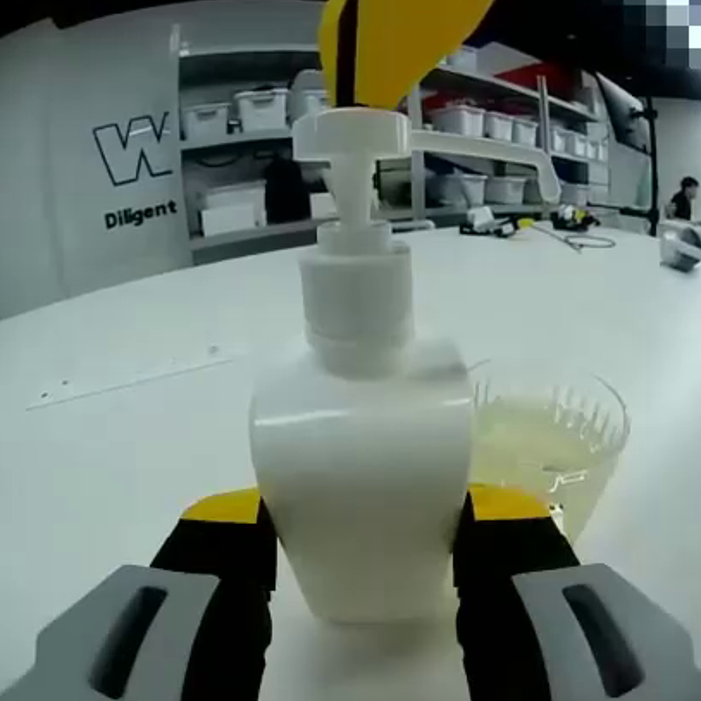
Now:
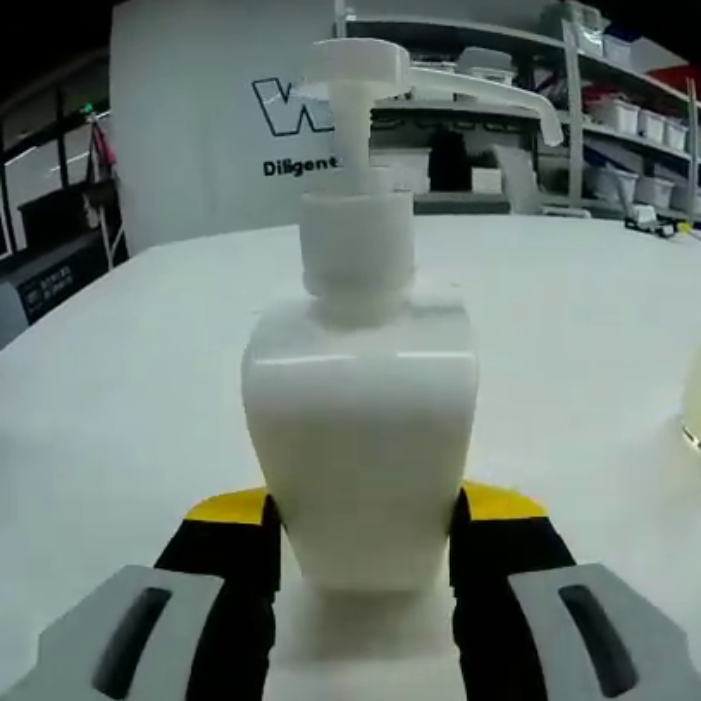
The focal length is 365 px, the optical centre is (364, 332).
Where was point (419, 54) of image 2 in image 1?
[252, 84]
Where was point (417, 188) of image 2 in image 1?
[253, 223]
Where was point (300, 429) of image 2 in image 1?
moved
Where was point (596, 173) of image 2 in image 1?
[442, 180]
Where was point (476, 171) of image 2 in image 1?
[314, 197]
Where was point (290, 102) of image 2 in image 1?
[129, 147]
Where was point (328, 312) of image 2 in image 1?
moved
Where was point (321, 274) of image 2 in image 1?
moved
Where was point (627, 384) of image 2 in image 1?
hidden
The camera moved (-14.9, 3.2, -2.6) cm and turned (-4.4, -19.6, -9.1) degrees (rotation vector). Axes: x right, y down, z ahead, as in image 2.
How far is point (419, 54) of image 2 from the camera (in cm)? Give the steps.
Same point in image 1: (252, 84)
Lens distortion: too large to triangulate
Estimated depth ~ 186.8 cm
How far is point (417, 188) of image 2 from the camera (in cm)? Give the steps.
Same point in image 1: (253, 223)
Lens distortion: too large to triangulate
Estimated depth ~ 206.6 cm
